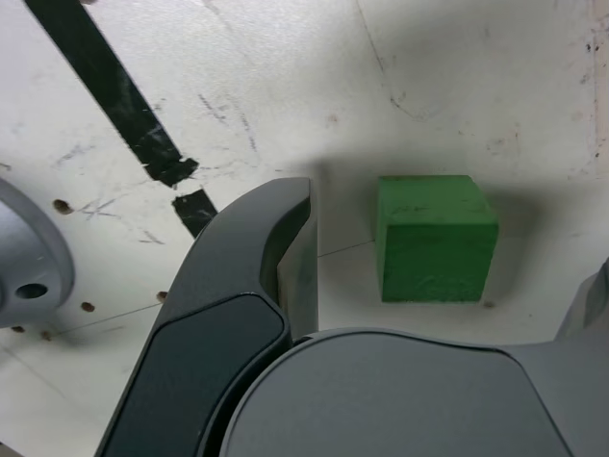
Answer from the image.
closer to camera: the green cube at (433, 238) or point (333, 277)? Use a full sentence. Looking at the green cube at (433, 238) and point (333, 277), what sits nearer the lens is the green cube at (433, 238).
Is point (70, 345) less than 0.1 metres from the camera? Answer yes or no. no
At what distance from the camera does point (500, 258) appear? Use a full sentence. In camera coordinates, point (500, 258) has a depth of 0.187 metres.
